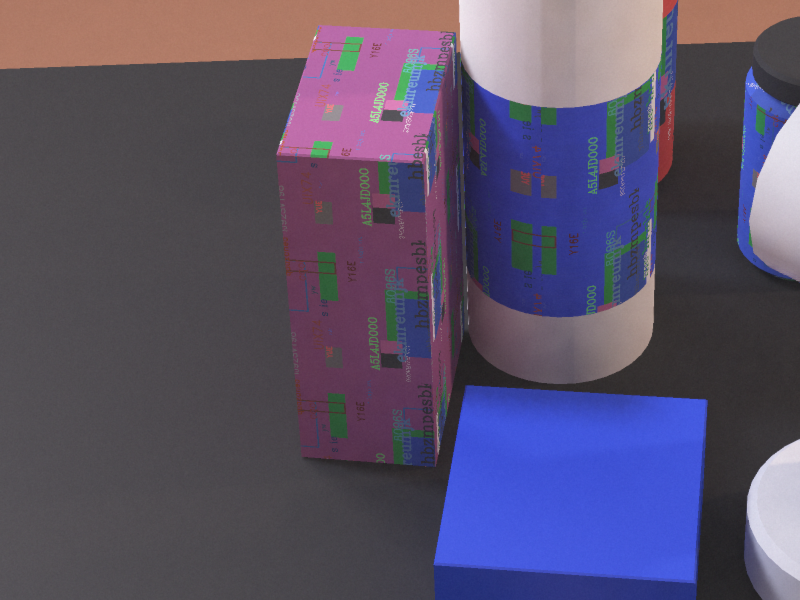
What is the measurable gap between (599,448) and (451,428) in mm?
112

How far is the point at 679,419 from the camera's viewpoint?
1.09 m

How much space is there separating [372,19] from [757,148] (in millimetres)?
1619

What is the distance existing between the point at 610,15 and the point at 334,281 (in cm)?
16.1

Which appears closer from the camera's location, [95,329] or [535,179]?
[535,179]

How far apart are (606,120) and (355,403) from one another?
16.6cm

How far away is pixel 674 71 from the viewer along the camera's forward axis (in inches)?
50.12

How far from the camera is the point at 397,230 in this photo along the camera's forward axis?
1.07 meters

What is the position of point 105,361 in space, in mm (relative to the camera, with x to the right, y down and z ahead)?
(-139, 29, 1214)

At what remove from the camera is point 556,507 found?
3.434 feet

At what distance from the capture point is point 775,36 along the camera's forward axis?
1.20m

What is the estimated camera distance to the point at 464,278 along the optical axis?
1.25 metres

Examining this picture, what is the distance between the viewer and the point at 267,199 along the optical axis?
1310 millimetres

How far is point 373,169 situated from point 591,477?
156 mm

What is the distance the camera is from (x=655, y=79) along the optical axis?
1114mm

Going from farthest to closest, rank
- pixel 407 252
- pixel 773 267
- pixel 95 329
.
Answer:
pixel 95 329 > pixel 407 252 > pixel 773 267

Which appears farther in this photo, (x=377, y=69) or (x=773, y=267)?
(x=377, y=69)

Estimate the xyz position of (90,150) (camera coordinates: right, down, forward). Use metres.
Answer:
(-0.163, -0.079, 1.349)

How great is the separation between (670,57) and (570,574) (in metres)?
0.34

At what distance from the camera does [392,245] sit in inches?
42.19

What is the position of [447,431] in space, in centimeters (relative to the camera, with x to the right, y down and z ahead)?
(2.2, 6.0, 116.7)

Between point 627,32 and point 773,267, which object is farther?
point 627,32

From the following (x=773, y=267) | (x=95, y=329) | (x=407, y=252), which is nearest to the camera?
(x=773, y=267)
